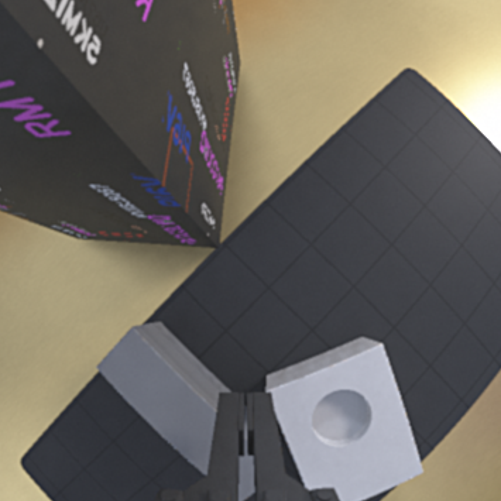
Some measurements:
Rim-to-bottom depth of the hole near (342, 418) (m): 0.010
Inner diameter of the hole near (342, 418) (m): 0.033
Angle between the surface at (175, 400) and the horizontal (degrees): 0
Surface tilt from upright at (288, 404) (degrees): 90
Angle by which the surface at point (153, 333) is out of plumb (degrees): 0
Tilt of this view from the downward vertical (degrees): 9
